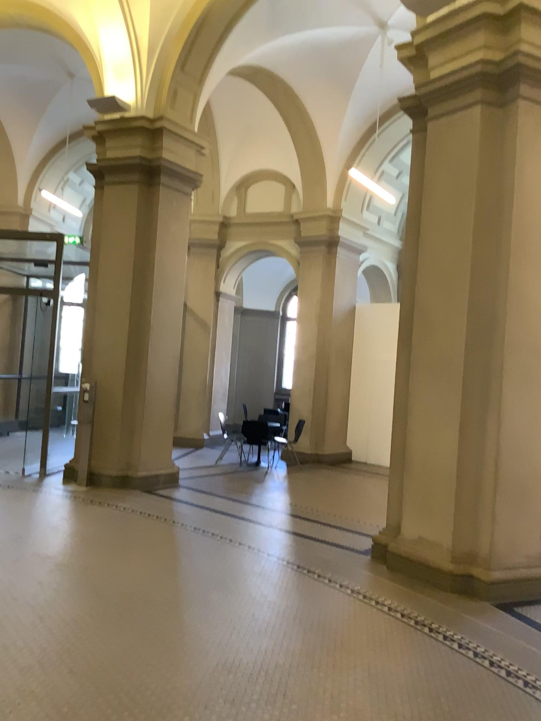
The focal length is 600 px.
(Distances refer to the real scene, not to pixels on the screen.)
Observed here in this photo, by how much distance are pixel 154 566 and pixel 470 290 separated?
3.36 meters

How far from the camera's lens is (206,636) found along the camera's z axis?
11.7 feet

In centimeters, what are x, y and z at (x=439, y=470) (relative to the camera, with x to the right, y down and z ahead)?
(140, 97, 494)

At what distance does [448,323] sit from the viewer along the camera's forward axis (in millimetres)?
4996

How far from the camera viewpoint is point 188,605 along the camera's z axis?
4.00 metres

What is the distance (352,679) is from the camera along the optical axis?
3.21 metres

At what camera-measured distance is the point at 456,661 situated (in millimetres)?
3502

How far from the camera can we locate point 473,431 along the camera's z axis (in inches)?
190

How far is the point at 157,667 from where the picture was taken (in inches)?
124

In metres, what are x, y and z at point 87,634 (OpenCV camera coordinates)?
(-1.06, 1.63, 3.48)

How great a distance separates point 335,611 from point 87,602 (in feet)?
5.44

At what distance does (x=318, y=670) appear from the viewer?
3.27 meters

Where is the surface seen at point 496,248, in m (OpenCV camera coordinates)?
(1.82, -0.84, 4.82)

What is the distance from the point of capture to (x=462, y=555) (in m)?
4.84
